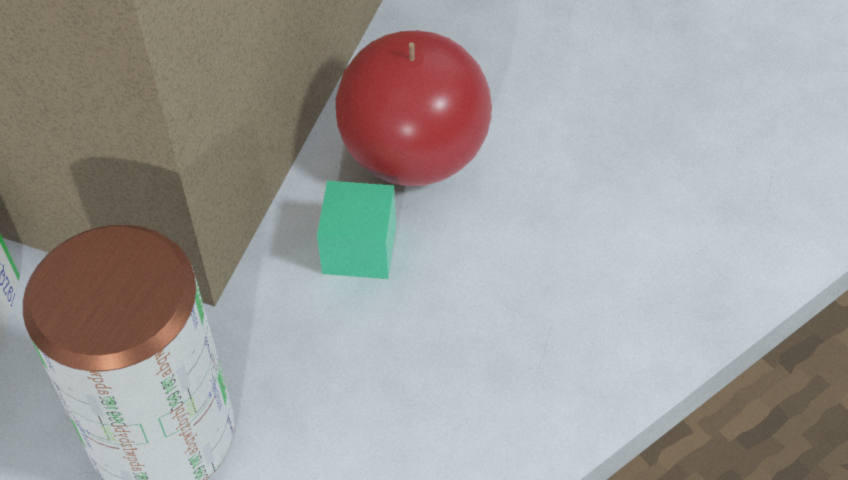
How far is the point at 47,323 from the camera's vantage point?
0.504m

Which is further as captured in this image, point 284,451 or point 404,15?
point 404,15

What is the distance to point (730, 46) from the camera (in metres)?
0.743

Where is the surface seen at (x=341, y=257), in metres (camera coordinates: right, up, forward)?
(-0.040, -0.008, 0.647)

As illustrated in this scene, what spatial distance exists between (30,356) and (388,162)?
0.193 m

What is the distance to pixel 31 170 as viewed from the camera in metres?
0.610

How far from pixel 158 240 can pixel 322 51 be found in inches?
7.93

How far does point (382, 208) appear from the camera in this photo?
2.108 feet

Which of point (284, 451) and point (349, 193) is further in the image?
point (349, 193)

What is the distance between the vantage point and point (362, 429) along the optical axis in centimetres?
61.2

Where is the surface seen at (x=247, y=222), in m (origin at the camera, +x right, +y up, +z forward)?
(-0.086, 0.009, 0.660)

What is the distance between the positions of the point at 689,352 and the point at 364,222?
164 millimetres

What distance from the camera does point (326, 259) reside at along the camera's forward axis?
2.132ft

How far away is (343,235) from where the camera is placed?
634 millimetres

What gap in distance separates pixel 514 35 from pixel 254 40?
0.196 metres

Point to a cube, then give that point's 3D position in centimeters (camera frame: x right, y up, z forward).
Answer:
[357, 229], at (-3.1, 0.5, 63.6)

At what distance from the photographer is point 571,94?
28.54 inches
